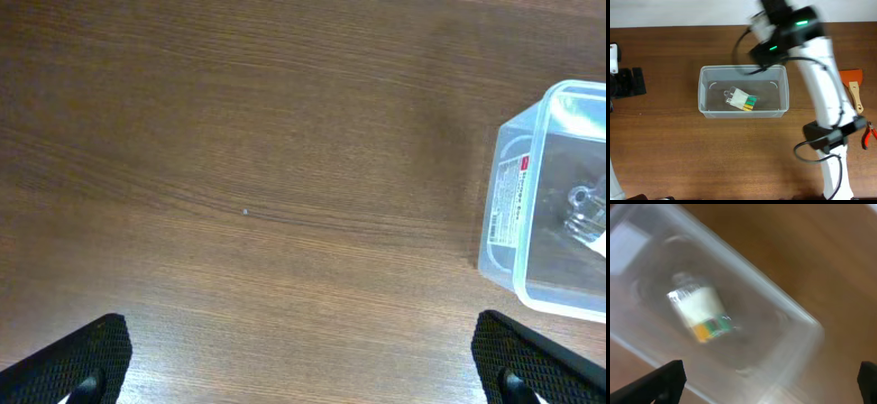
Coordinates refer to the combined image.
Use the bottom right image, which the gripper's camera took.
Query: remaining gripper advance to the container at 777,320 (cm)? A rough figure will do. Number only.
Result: 25
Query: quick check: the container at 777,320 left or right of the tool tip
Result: right
